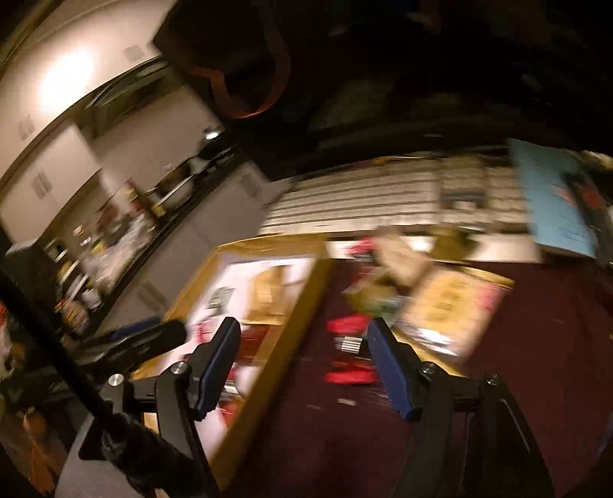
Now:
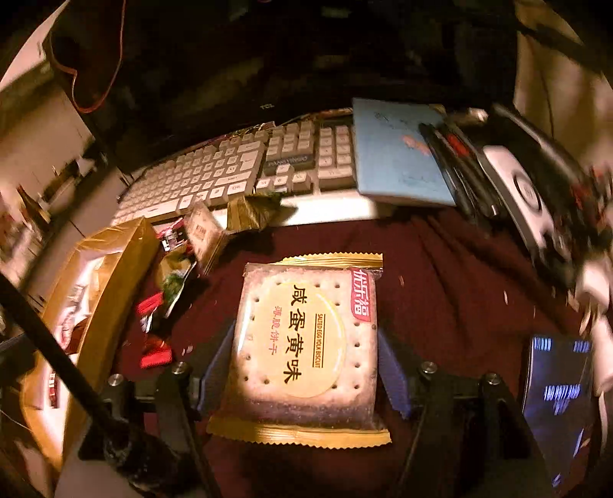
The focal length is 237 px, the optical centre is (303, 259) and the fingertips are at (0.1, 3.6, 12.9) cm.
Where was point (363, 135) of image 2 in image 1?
[529, 184]
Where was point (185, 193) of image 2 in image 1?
[361, 214]
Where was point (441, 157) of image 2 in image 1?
[583, 210]
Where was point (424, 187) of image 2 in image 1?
[575, 241]
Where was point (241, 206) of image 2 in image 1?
[450, 239]
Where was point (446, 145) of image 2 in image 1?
[583, 196]
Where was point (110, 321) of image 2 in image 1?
[293, 335]
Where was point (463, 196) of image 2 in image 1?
[599, 251]
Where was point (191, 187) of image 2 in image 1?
[365, 208]
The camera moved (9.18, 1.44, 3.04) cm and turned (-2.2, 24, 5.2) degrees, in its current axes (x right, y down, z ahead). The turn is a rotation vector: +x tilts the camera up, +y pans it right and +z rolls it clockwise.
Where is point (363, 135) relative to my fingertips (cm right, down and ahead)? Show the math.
In image 1: (529, 184)
Lens distortion: too large to triangulate
Depth by eye: about 20.6 cm
Right of the camera: about 5.9 cm
Down from the camera: about -12.2 cm
Offset = (right, down, depth) - fingertips = (5.9, -12.2, 20.6) - (0.1, 3.6, 12.9) = (5.8, -15.8, 7.7) cm
Between the fingers? no
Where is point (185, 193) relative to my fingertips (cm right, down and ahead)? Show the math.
In image 1: (361, 214)
Lens distortion: too large to triangulate
Depth by eye: about 26.1 cm
Right of the camera: about -14.7 cm
Down from the camera: about -8.2 cm
Offset = (right, down, depth) - fingertips = (-14.7, -8.2, 26.1) - (0.1, 3.6, 12.9) = (-14.8, -11.8, 13.2) cm
Between the fingers? no
